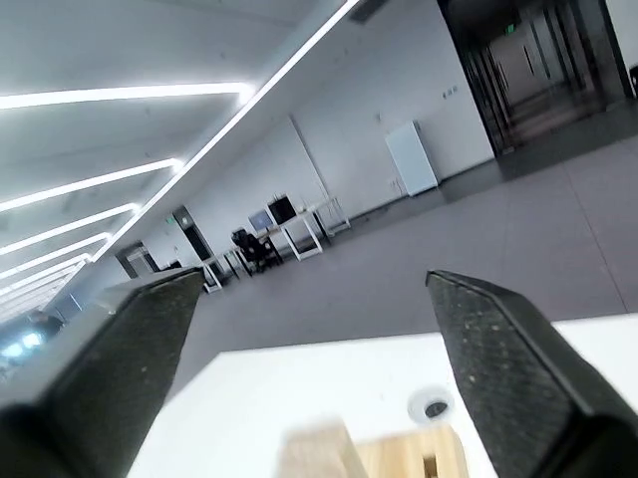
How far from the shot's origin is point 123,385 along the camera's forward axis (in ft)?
0.20

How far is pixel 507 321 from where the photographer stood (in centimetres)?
6.2

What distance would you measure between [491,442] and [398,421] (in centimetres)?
34.2

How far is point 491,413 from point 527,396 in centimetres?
1.4

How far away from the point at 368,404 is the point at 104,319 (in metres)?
0.42

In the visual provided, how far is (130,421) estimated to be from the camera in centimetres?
6.2

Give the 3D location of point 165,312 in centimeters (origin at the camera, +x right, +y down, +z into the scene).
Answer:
(-3.8, 1.4, 7.7)

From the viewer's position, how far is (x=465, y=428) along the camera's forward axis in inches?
12.33

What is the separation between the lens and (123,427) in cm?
6.0

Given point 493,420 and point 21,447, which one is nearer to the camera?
point 21,447

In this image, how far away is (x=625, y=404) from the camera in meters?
0.04

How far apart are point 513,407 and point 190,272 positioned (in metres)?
0.09

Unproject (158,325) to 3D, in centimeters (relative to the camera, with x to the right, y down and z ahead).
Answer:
(-3.8, 1.7, 7.3)

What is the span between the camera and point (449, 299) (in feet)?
0.28

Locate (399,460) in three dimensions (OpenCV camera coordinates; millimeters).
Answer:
(77, 194, 288)

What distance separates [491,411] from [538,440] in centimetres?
1.3

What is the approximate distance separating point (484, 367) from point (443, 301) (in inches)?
0.88

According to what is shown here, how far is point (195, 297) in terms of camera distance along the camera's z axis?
9.2cm

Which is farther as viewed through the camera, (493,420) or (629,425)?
(493,420)

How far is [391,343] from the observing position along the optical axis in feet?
1.68
